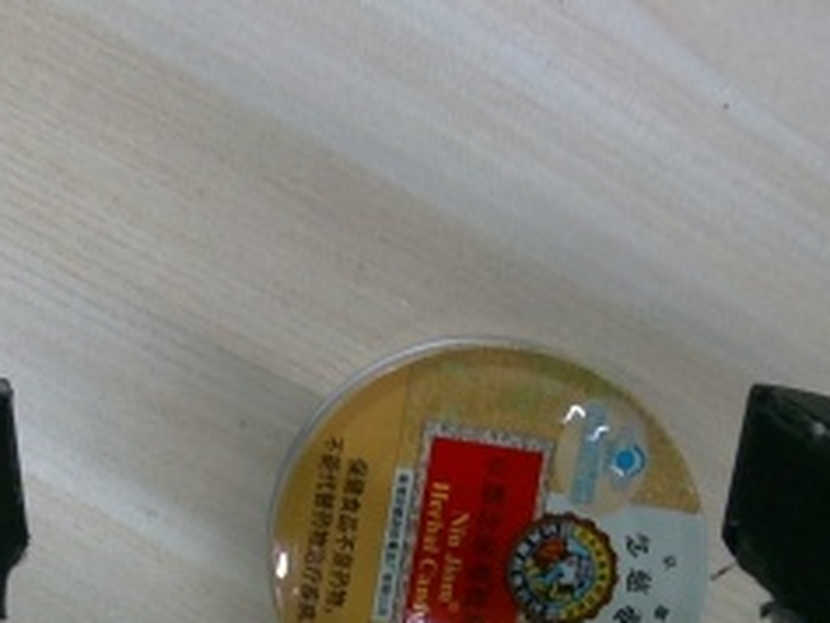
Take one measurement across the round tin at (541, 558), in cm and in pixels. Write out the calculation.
Actual span ≈ 6.5 cm
Edges: (271, 558), (702, 558)
Apparent span = 702 − 271 = 431 px
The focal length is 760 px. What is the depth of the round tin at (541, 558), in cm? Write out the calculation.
Distance = focal length × actual span ÷ apparent span = 760 × 6.5 ÷ 431 = 11.5 cm
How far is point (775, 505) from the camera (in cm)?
8.4
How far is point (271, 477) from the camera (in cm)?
14.2
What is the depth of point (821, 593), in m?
0.078
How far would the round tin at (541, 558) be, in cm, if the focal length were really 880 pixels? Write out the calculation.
Distance = focal length × actual span ÷ apparent span = 880 × 6.5 ÷ 431 = 13.3 cm
